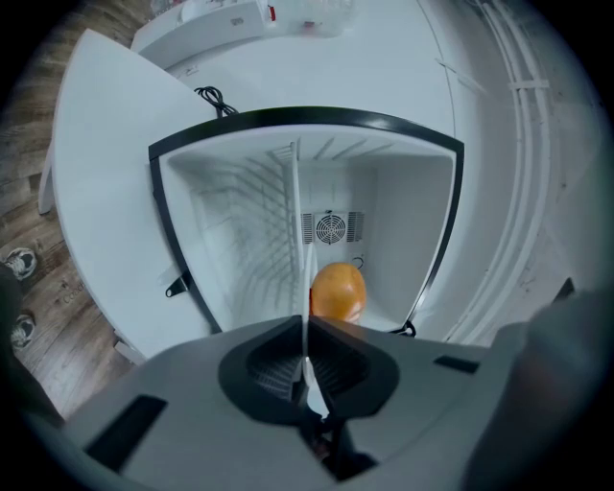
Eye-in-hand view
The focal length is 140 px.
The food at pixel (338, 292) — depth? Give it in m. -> 0.154 m.
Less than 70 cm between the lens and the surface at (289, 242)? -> Yes.
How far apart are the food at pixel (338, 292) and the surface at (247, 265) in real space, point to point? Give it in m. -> 0.332 m.
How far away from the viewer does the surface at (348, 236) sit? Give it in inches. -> 15.9 in.
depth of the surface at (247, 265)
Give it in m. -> 0.411 m.
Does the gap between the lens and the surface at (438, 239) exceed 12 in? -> No.
